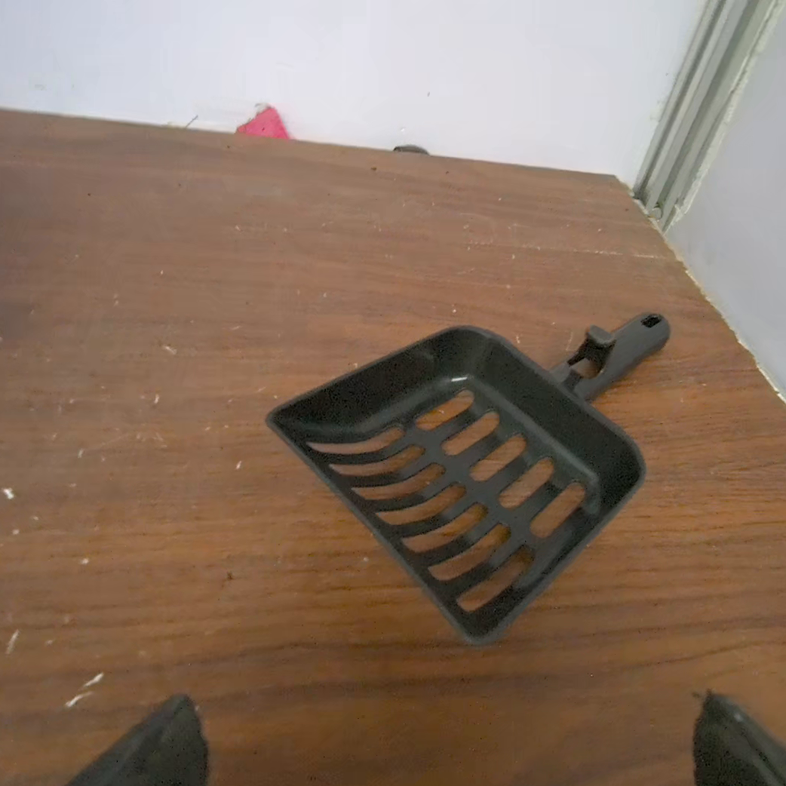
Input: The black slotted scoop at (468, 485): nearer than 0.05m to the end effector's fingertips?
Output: no
